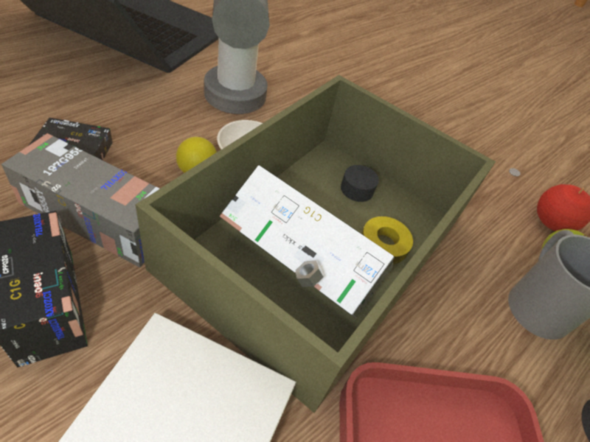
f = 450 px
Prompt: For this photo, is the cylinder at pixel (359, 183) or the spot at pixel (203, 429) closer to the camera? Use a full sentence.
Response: Of the cylinder at pixel (359, 183) and the spot at pixel (203, 429), the one in front from the camera's view is the spot at pixel (203, 429).

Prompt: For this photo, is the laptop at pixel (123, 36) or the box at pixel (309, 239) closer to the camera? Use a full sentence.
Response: Of the laptop at pixel (123, 36) and the box at pixel (309, 239), the one in front from the camera's view is the box.

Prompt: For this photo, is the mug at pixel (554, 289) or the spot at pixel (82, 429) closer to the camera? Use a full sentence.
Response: Of the mug at pixel (554, 289) and the spot at pixel (82, 429), the one in front from the camera's view is the spot at pixel (82, 429).

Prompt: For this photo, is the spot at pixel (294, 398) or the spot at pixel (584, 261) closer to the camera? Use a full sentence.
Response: Of the spot at pixel (294, 398) and the spot at pixel (584, 261), the one in front from the camera's view is the spot at pixel (294, 398).

